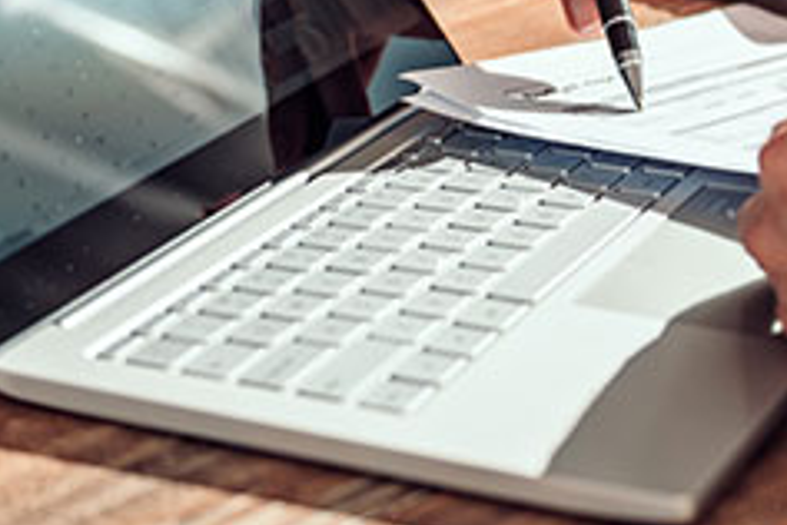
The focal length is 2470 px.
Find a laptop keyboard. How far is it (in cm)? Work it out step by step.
Location: (410, 267)
Endpoints: (97, 353), (748, 187)
Apparent size = sqrt((748 - 97)^2 + (353 - 187)^2) = 672 px
True size ≈ 20.4 cm
Distance = focal length * true size / apparent size = 2470 * 20.4 / 672 = 75.0 cm
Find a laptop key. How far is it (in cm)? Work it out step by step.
Location: (562, 250)
Endpoints: (493, 297), (632, 207)
Apparent size = sqrt((632 - 493)^2 + (297 - 207)^2) = 166 px
True size ≈ 5.1 cm
Distance = focal length * true size / apparent size = 2470 * 5.1 / 166 = 75.9 cm
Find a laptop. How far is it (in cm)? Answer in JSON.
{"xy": [197, 101], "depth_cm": 83.0}
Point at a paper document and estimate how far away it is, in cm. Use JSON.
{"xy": [695, 84], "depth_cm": 90.1}
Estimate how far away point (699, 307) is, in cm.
72.2
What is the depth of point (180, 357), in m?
0.72
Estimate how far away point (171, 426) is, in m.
0.70
